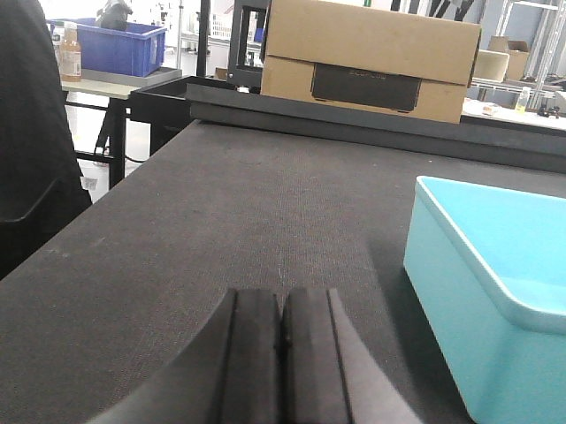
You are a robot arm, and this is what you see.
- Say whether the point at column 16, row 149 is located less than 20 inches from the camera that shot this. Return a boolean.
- false
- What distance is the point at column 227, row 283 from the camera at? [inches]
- 16.0 inches
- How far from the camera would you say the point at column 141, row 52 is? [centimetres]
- 151.6 centimetres
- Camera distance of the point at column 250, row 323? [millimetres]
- 92 millimetres
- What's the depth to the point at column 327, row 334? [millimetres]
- 88 millimetres
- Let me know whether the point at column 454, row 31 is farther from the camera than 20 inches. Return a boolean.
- true
